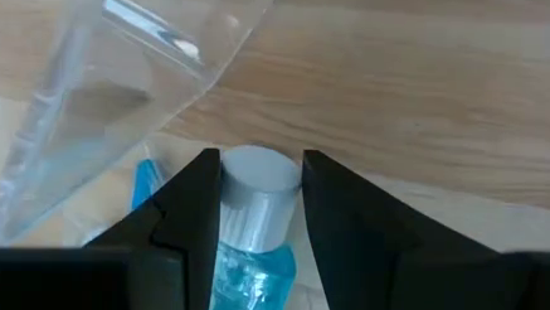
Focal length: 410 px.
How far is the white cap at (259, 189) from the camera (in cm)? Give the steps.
Actual size ≈ 2.7 cm
Edge pixels: (258, 252), (261, 148)
Size in pixels = sqrt((261 - 258)^2 + (252 - 148)^2) = 104 px
Depth = focal length * actual size / size in pixels = 410 * 2.7 / 104 = 10.6 cm
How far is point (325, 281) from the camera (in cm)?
8.7
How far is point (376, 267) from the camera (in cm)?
6.3
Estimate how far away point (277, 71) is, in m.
0.11
